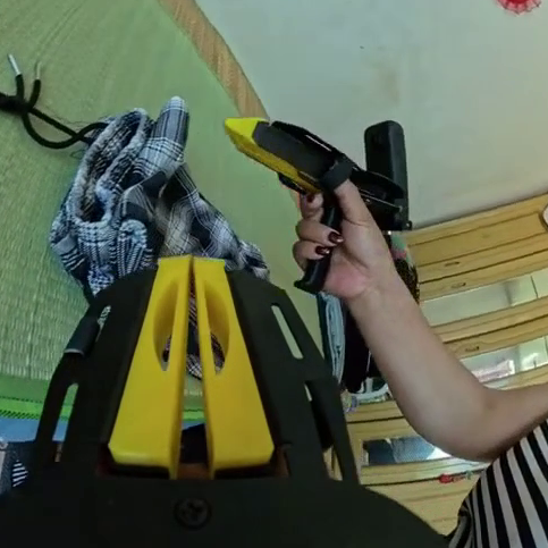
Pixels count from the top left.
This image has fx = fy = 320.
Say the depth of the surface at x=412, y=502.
Approx. 67.3 in
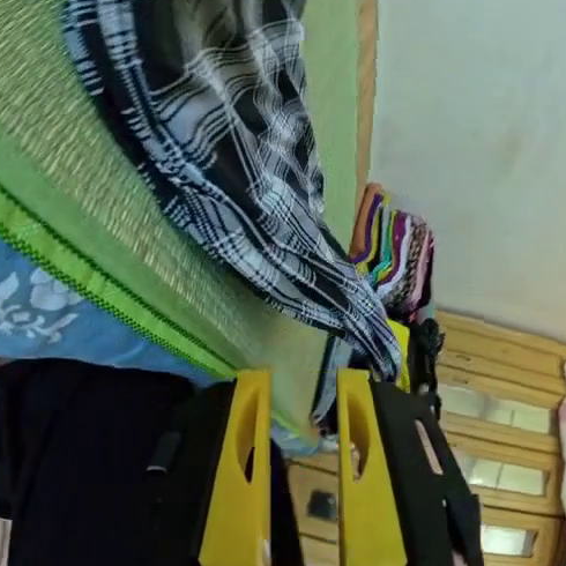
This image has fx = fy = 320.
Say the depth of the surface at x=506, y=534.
Approx. 53.0 in
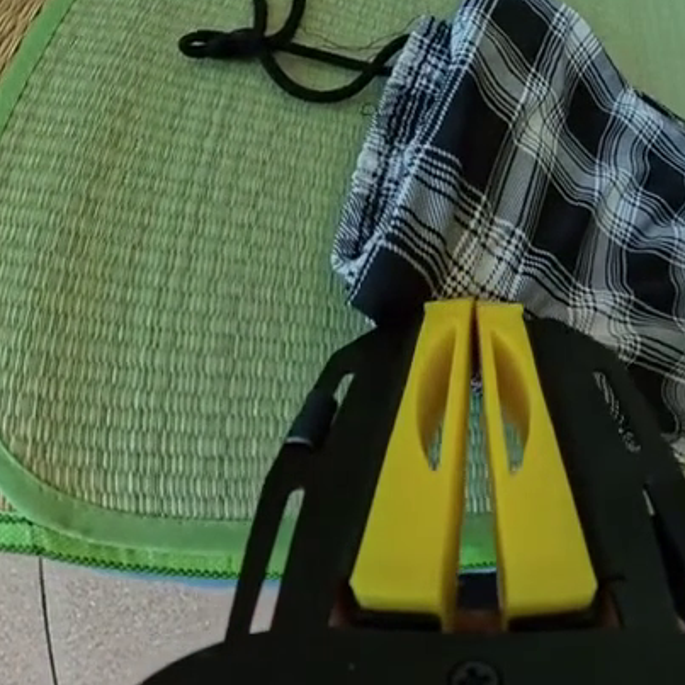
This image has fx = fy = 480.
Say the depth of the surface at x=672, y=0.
Approx. 14.6 in
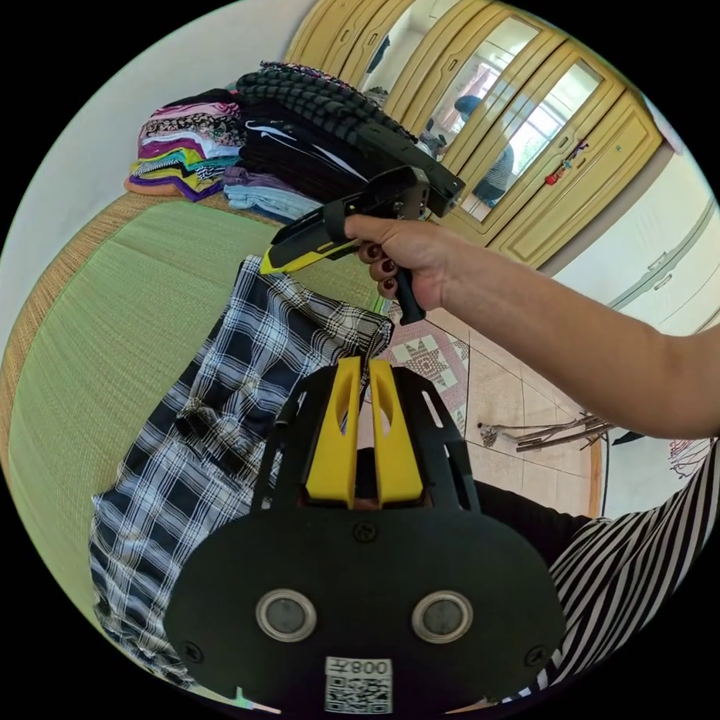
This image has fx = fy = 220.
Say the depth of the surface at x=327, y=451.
Approx. 2.9 in
